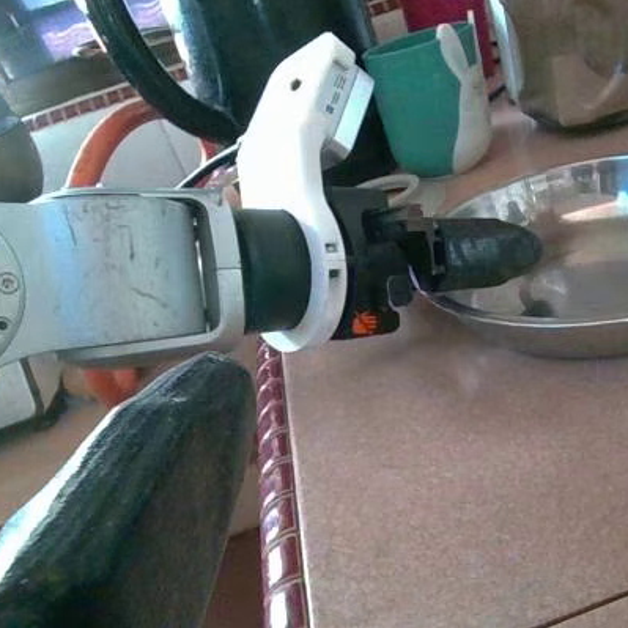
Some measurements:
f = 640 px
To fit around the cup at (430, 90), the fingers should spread 7.7 cm.
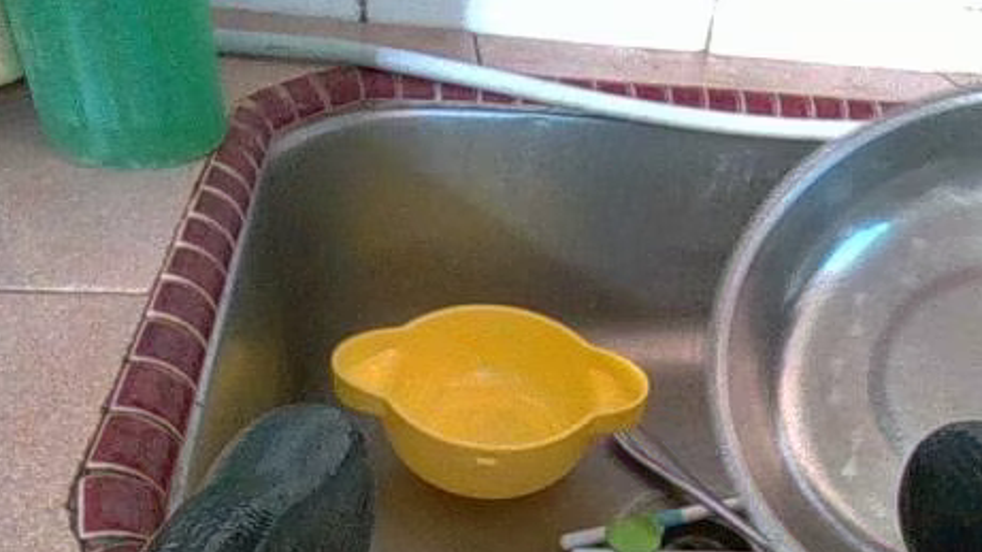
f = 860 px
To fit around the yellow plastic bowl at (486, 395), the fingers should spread 11.8 cm.
